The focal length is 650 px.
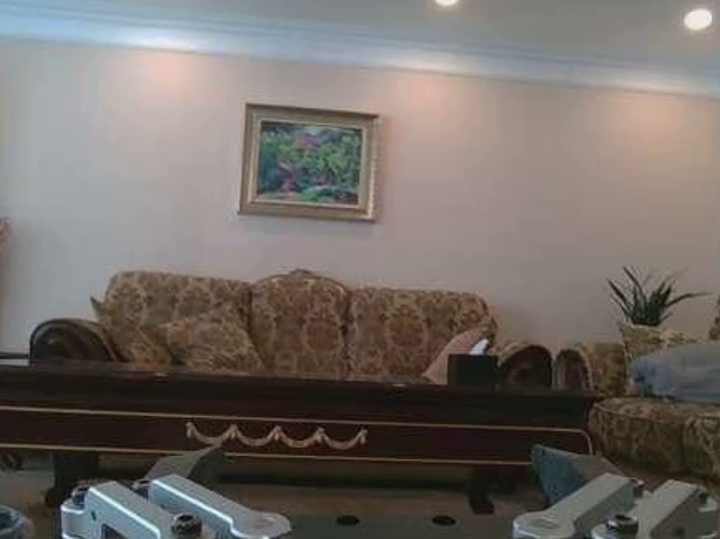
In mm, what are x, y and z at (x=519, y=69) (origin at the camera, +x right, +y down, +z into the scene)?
(982, -1232, 4105)

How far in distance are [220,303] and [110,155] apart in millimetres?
1142

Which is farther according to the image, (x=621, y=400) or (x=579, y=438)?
(x=621, y=400)

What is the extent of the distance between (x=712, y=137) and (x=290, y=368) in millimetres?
3074

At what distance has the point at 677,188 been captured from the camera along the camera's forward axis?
4124 millimetres

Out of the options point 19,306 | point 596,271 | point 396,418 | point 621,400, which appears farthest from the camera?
point 596,271

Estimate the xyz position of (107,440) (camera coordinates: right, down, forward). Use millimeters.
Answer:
(-626, 422, 1575)

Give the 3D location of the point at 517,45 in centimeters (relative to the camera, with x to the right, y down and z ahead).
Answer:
(96.5, -136.6, 408.1)

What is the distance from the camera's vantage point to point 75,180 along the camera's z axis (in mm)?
3696

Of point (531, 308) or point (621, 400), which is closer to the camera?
point (621, 400)

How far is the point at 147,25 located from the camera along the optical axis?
12.655ft

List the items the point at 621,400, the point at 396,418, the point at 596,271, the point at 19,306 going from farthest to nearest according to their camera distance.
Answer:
the point at 596,271, the point at 19,306, the point at 621,400, the point at 396,418

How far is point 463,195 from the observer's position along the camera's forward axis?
3947 mm

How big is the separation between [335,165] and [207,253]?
2.972 feet

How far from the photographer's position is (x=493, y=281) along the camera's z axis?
3890 millimetres

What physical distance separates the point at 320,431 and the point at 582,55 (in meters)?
3.41

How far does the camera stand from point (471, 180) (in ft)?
13.01

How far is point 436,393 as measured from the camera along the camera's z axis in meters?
1.66

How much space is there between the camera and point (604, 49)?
410.5 cm

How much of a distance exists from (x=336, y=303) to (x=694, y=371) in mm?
1820

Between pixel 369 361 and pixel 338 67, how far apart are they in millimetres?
1795

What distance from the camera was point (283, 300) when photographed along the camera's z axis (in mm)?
3469
